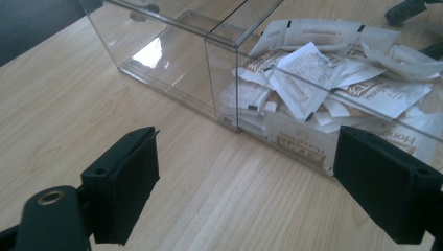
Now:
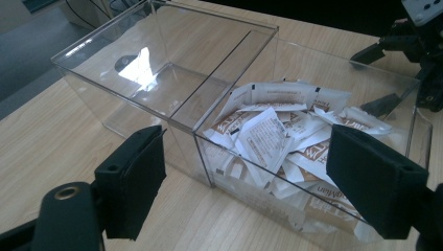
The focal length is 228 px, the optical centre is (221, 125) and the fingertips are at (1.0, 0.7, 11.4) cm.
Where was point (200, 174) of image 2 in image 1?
[225, 116]
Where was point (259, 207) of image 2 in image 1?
[291, 150]
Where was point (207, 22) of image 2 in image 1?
out of view
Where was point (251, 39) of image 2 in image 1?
out of view
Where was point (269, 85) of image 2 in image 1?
[307, 21]
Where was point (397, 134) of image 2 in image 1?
out of view
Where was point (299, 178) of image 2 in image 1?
[344, 112]
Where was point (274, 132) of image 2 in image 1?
[316, 66]
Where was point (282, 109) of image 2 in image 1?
[321, 47]
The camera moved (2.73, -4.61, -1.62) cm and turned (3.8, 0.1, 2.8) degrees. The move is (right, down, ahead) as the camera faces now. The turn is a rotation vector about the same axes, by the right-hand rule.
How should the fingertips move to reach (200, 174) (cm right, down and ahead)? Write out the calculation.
Same point in image 1: (225, 116)
Lens distortion: small
With the camera's turn undone = (225, 116) rotated by (-3.8, -0.1, -2.8) degrees = (225, 131)
Shift in y = 131 - 174 = -43 px
Pixels from centre = 131 - 125 = 6 px
Depth = (focal length · move down - pixels from centre · move ahead) / shift = (228 · (-4.61) - 6 · (-1.62)) / (-43) = (-1051.08 - (-9.72)) / (-43) = -1041.36 / (-43) = 24.2 cm
Right of the camera = (x - centre x) · depth / focal length = (200 - 221) · 24.2 / 228 = -2.2 cm
Down from the camera = (y - centre y) · depth / focal length = (174 - 125) · 24.2 / 228 = 5.2 cm
Offset = (right, down, depth) - fingertips = (-2.2, 5.2, 24.2) - (1.0, 0.7, 11.4) = (-3.2, 4.5, 12.8) cm
Would closing now pinch that exact spot? no
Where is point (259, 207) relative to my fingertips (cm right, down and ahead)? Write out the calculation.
Same point in image 1: (291, 150)
Lens distortion: small
With the camera's turn undone = (291, 150) rotated by (-3.8, -0.1, -2.8) degrees = (293, 162)
Shift in y = 162 - 207 = -45 px
Pixels from centre = 162 - 125 = 37 px
Depth = (focal length · move down - pixels from centre · move ahead) / shift = (228 · (-4.61) - 37 · (-1.62)) / (-45) = (-1051.08 - (-59.94)) / (-45) = -991.14 / (-45) = 22.0 cm
Right of the camera = (x - centre x) · depth / focal length = (259 - 221) · 22.0 / 228 = 3.7 cm
Down from the camera = (y - centre y) · depth / focal length = (207 - 125) · 22.0 / 228 = 7.9 cm
Offset = (right, down, depth) - fingertips = (3.7, 7.9, 22.0) - (1.0, 0.7, 11.4) = (2.7, 7.2, 10.6) cm
Would closing now pinch that exact spot? no
